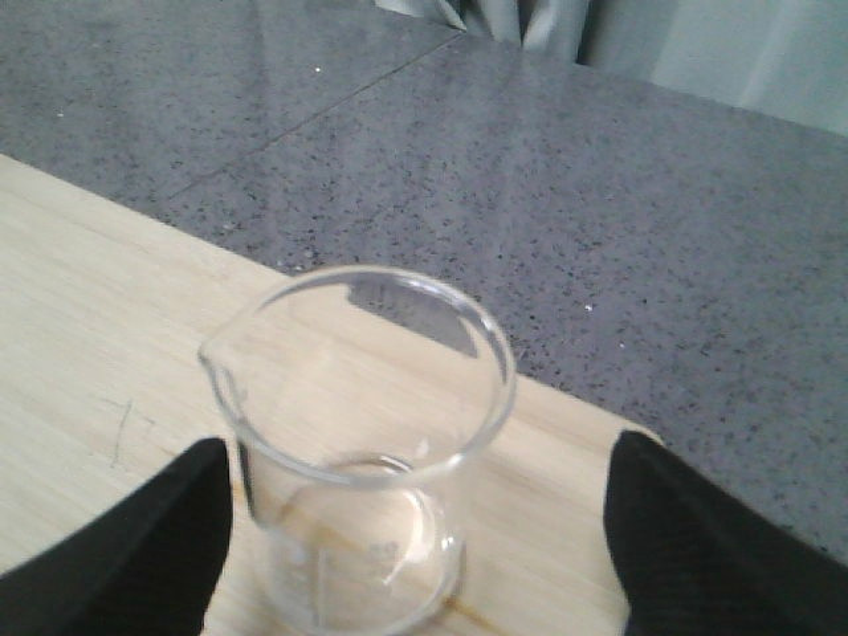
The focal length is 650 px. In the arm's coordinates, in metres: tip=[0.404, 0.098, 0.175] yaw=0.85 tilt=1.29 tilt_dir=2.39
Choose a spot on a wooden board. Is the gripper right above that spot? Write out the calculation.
Wooden board: pixel (113, 297)
Going straight down, the gripper lands at: (418, 591)
Gap right in the picture: about -0.093 m
Gap up in the picture: about 0.088 m
Picture right, in the arm's axes = (cos(yaw), sin(yaw)) = (cos(0.85), sin(0.85)) = (0.660, 0.751)
Picture up, in the arm's axes = (-sin(yaw), cos(yaw)) = (-0.751, 0.660)
Move = gap right * picture right + gap up * picture up = -0.093 * (0.660, 0.751) + 0.088 * (-0.751, 0.660) = (-0.127, -0.012) m
Target = tip + move = (0.404, 0.098) + (-0.127, -0.012) = (0.277, 0.086) m
Length of the move = sqrt((-0.127)^2 + (-0.012)^2) = 0.128 m
Lined up (within 0.02 m)? 0.128 >= 0.02, so no
